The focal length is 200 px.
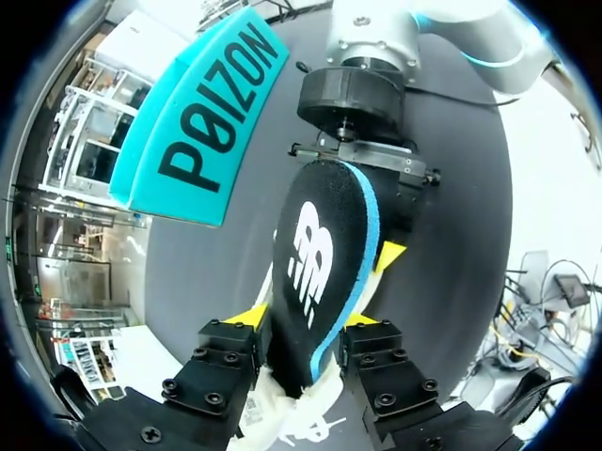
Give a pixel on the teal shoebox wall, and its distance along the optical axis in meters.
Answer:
(202,113), 0.209 meters

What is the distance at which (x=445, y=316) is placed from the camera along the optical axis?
0.156m

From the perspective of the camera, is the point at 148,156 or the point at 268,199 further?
the point at 268,199

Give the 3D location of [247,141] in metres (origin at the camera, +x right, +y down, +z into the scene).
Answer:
(-0.089, -0.148, 0.296)

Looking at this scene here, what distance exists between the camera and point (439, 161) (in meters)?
0.177

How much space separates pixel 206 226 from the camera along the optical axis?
0.318 metres

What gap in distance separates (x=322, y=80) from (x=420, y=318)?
227 millimetres

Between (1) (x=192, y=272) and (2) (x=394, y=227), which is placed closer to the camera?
(2) (x=394, y=227)

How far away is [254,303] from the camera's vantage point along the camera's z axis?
0.256m

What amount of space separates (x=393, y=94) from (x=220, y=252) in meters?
0.298

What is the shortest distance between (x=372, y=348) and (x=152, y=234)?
555 millimetres

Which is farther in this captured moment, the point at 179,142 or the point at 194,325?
the point at 194,325

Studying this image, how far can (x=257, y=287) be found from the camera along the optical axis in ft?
0.843

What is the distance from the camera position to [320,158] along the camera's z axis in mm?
182

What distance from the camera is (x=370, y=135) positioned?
0.437 ft

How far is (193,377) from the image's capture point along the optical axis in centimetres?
5.0

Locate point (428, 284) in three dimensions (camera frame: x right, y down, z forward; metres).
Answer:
(0.132, 0.056, 0.171)

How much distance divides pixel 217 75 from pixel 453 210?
0.350 meters
